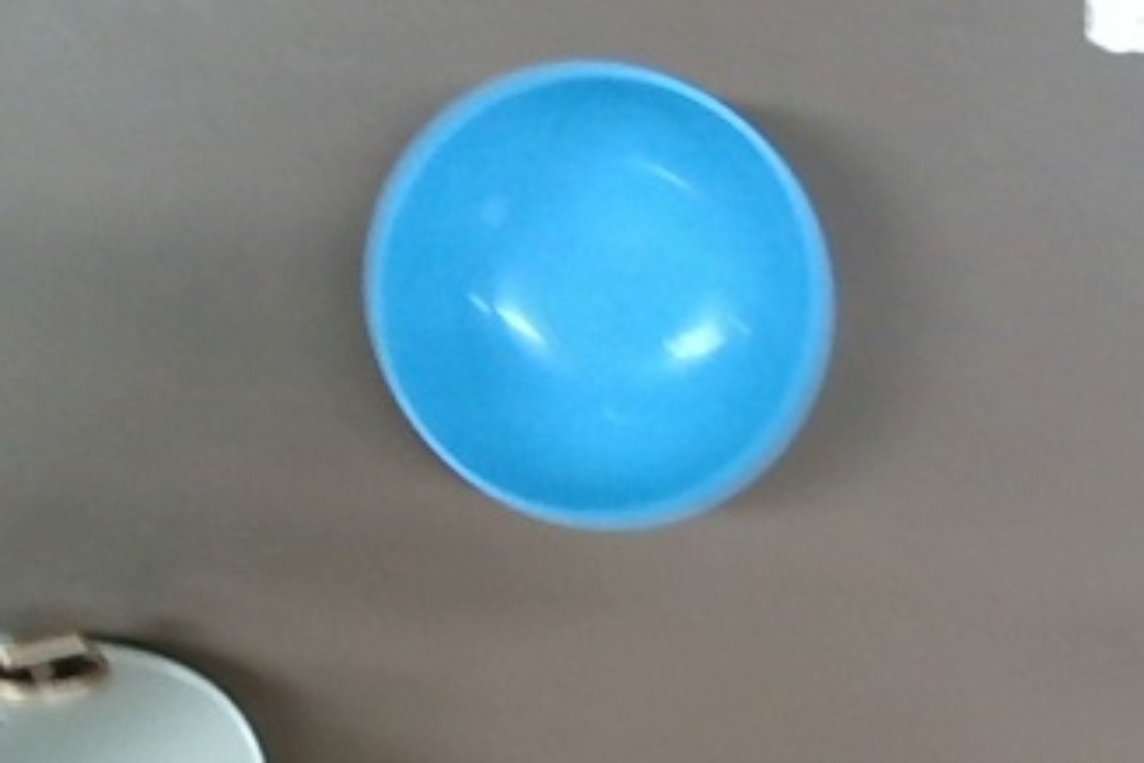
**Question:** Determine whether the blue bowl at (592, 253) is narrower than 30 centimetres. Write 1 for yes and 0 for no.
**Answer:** 1

